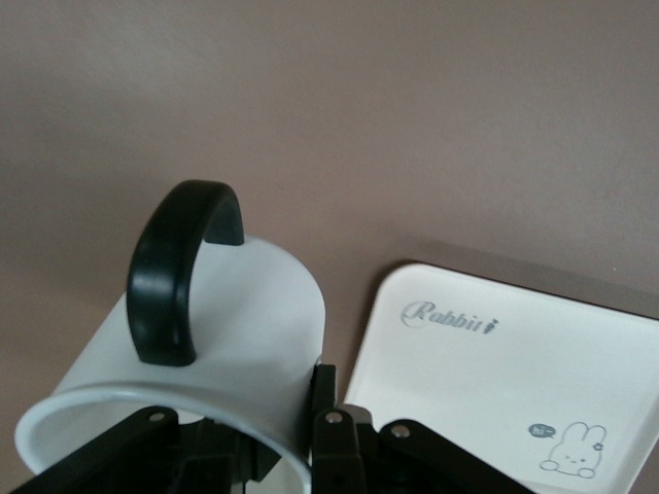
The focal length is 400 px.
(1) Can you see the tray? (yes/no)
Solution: yes
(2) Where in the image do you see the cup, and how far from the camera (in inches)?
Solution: (x=197, y=355), 4.7 in
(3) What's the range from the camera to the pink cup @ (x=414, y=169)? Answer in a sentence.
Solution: I don't see a pink cup.
